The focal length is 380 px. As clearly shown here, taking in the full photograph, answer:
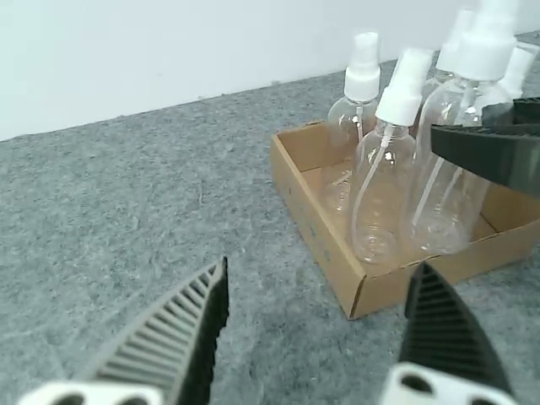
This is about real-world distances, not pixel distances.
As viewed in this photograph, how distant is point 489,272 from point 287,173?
0.593ft

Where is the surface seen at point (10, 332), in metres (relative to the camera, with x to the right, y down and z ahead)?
(-0.194, 0.095, 0.285)

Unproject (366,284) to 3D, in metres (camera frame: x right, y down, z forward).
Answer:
(0.063, 0.052, 0.248)

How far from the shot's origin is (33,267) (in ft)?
1.067

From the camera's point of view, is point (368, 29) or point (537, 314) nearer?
point (537, 314)

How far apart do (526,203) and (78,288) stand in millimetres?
363

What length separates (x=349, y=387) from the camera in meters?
0.249

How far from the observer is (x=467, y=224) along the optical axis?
0.248 metres

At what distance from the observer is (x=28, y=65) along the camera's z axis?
0.422 m

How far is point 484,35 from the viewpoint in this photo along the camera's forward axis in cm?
18.3

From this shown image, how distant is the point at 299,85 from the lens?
1.619 ft

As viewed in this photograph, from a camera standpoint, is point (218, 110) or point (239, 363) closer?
point (239, 363)

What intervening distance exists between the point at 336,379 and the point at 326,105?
317 mm

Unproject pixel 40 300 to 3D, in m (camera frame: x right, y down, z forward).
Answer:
(-0.181, 0.076, 0.303)

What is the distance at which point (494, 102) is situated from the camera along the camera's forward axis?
0.195 metres

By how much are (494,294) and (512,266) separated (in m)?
0.036

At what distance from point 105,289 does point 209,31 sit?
32.3 cm

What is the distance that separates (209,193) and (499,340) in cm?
26.6

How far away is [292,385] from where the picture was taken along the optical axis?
0.827 feet

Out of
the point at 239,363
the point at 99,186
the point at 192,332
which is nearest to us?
the point at 192,332

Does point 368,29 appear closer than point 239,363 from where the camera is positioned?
No

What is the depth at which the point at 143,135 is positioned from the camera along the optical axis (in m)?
0.438

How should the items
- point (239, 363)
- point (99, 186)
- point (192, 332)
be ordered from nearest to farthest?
point (192, 332) < point (239, 363) < point (99, 186)
